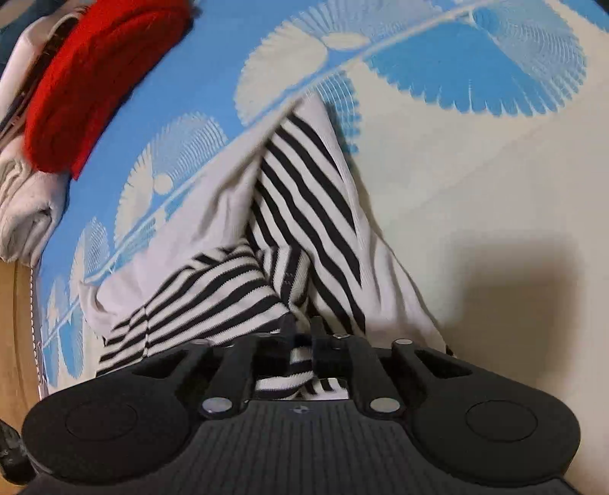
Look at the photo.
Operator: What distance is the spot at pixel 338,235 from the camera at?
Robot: ~19.2 cm
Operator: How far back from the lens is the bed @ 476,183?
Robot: ~16.8 cm
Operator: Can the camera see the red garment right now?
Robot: yes
